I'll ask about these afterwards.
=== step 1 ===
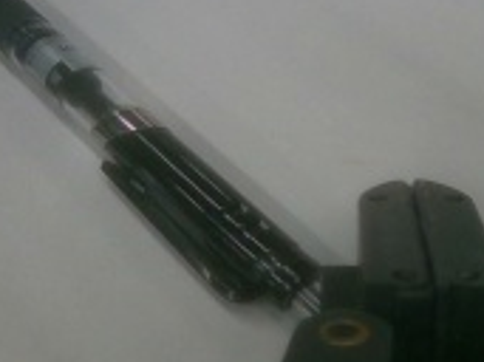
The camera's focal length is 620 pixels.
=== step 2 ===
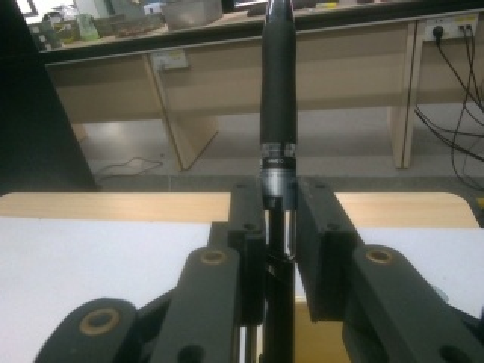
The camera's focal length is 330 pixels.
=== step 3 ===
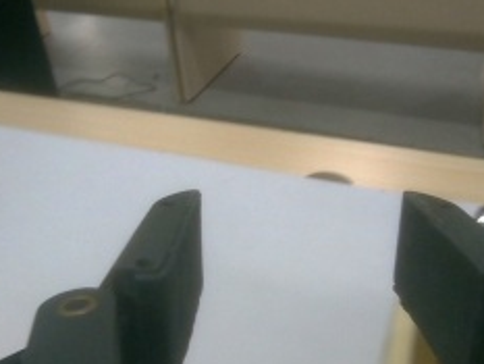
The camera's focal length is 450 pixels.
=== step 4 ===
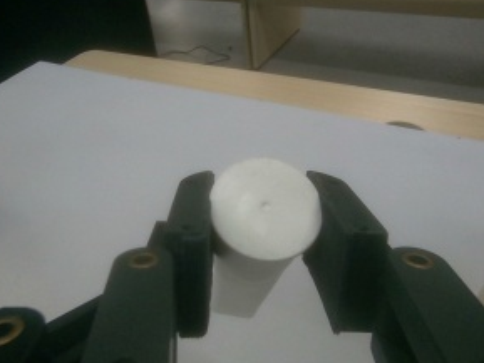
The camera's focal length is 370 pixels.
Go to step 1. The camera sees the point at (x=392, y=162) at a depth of 12.5 cm.
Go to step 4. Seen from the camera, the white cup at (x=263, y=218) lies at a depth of 8.6 cm.
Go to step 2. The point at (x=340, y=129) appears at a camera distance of 217.0 cm.
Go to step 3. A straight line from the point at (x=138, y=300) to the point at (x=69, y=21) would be 304.6 cm long.
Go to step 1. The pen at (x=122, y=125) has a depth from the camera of 13.4 cm.
